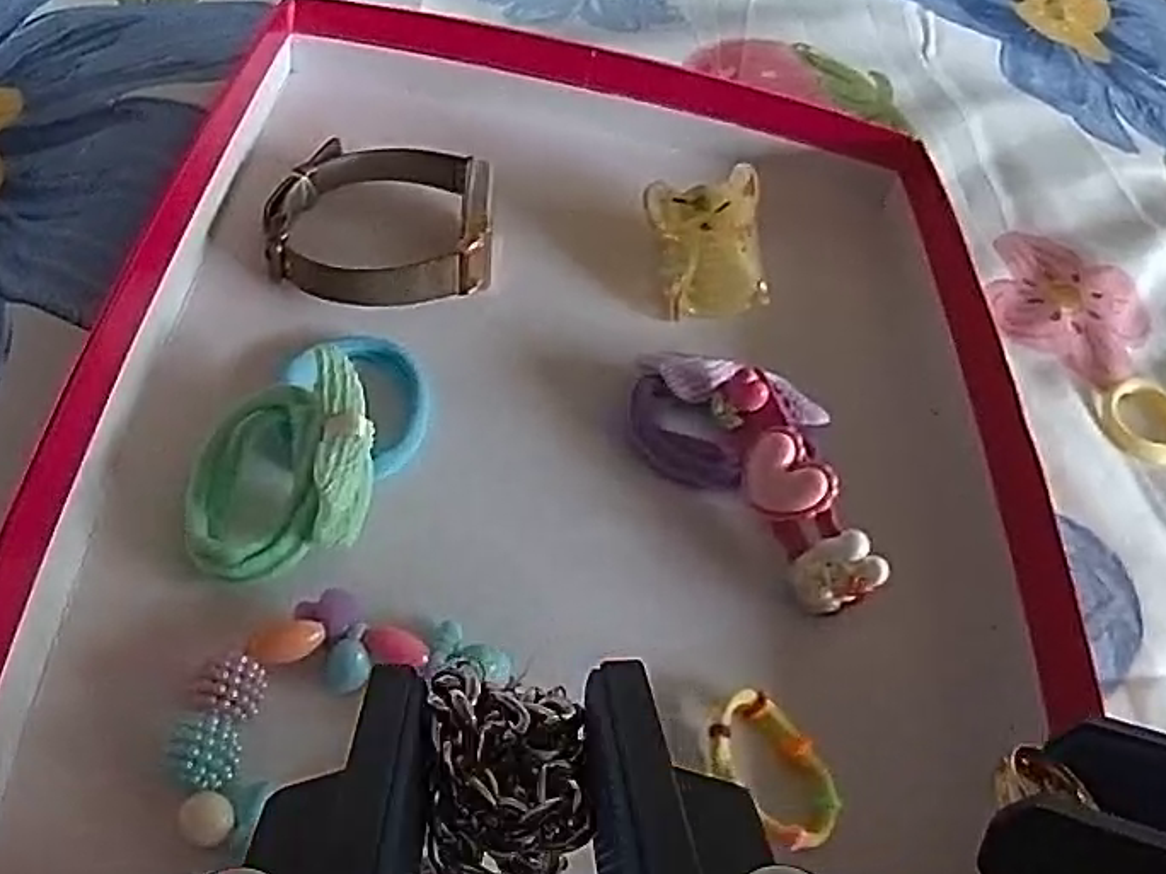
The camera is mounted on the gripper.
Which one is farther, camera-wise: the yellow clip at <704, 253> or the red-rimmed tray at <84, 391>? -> the yellow clip
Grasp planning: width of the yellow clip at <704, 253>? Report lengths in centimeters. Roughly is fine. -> about 3 centimeters
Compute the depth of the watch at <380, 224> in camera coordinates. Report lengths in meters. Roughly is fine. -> about 0.28 meters
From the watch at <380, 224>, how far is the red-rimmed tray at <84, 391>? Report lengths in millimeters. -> about 106 millimeters
